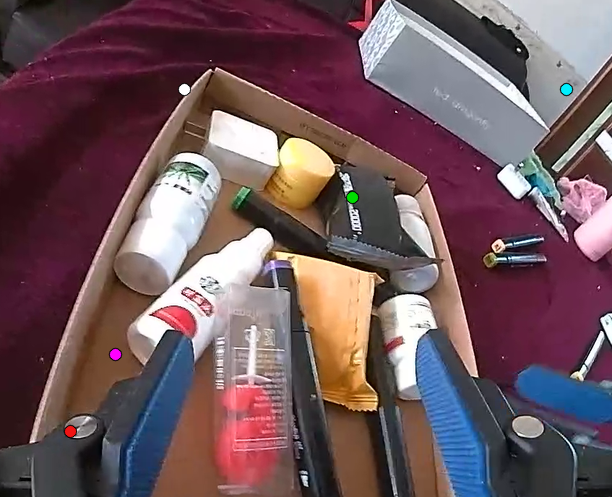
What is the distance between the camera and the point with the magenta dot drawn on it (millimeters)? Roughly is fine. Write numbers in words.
one hundred seventy-four millimetres
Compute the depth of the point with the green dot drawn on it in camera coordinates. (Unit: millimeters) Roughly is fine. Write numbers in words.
two hundred seventy-four millimetres
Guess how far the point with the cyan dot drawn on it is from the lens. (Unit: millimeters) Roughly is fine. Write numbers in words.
one thousand seven hundred fifty-three millimetres
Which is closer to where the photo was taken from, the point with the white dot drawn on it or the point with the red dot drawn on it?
the point with the red dot drawn on it
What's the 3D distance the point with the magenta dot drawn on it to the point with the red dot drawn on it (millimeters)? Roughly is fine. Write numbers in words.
one hundred seven millimetres
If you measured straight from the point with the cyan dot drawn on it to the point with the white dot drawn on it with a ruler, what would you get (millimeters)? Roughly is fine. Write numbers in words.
two thousand fifty-seven millimetres
